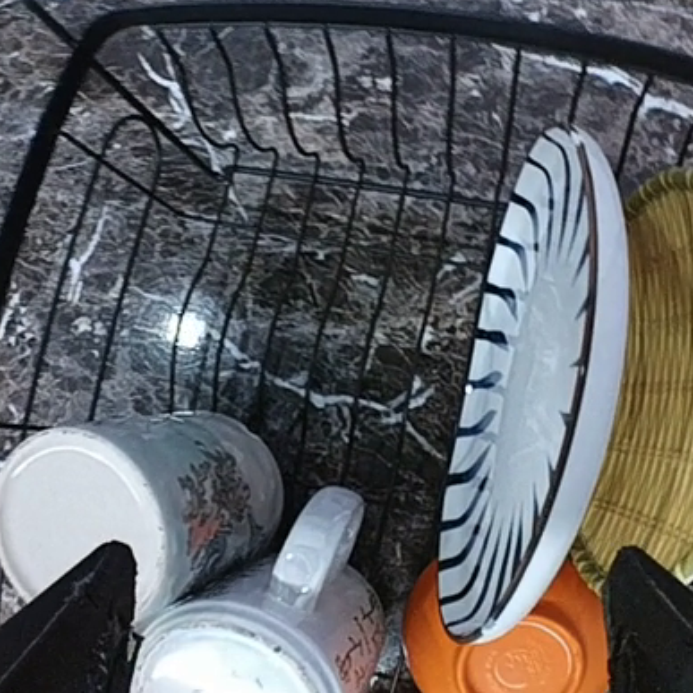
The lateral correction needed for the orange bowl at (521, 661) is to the right.
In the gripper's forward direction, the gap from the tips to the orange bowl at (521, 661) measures 6.7 cm.
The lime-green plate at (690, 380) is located 17.2 cm from the end effector's fingertips.
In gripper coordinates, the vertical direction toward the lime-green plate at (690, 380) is down.
